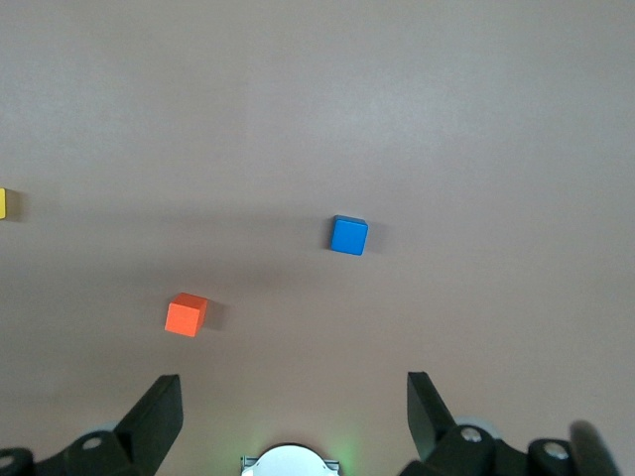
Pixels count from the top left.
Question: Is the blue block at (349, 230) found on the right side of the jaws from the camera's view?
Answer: Yes

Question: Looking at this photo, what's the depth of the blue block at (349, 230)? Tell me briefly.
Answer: 58.8 cm or so.

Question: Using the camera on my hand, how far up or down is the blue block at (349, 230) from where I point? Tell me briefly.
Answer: Roughly 2.4 cm up.

